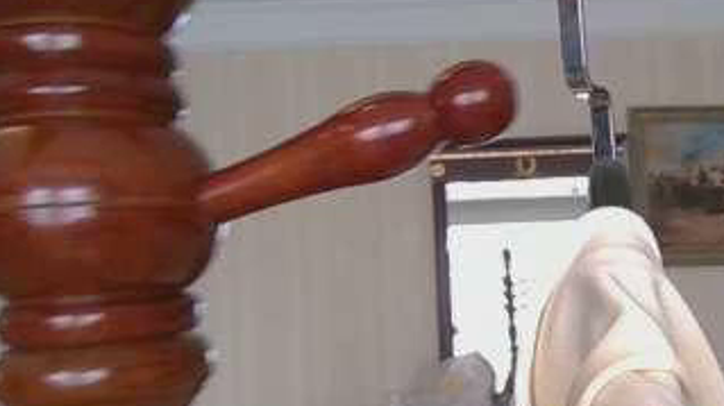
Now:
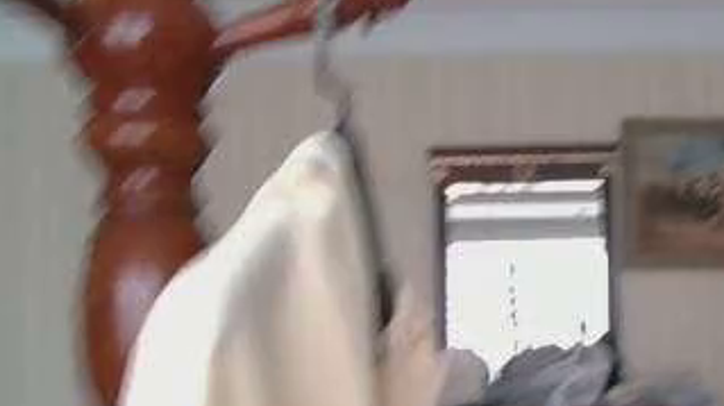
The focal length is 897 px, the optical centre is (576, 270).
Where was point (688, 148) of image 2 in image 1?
[700, 137]
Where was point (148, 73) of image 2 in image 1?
[93, 278]
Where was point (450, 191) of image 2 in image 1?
[449, 189]
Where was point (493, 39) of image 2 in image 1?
[490, 25]
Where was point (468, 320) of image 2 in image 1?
[468, 318]
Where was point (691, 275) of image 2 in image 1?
[704, 272]
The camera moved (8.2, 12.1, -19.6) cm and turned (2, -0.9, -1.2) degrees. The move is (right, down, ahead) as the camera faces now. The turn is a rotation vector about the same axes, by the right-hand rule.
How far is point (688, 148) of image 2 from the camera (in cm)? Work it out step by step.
In image 1: (700, 137)
Lens distortion: small
With the camera's turn undone = (700, 137) rotated by (-2, 0.9, 1.2) degrees = (716, 171)
Parallax in x = 716 − 688 = 28 px
Pixels from centre = 716 − 576 = 140 px
Depth = (focal length × move right − pixels from centre × move ahead) ÷ parallax = (897 × 8.2 − 140 × (-19.6)) ÷ 28 = (7355.4 − (-2744)) ÷ 28 = 10099.4 ÷ 28 = 360.7 cm
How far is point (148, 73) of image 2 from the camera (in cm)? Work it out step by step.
In image 1: (93, 278)
Lens distortion: small
With the camera's turn undone = (93, 278) rotated by (-2, 0.9, 1.2) degrees = (110, 299)
Parallax in y = 299 − 73 = 226 px
Pixels from centre = 299 − 270 = 29 px
Depth = (focal length × move down − pixels from centre × move ahead) ÷ parallax = (897 × 12.1 − 29 × (-19.6)) ÷ 226 = (10853.7 − (-568.4)) ÷ 226 = 11422.1 ÷ 226 = 50.5 cm
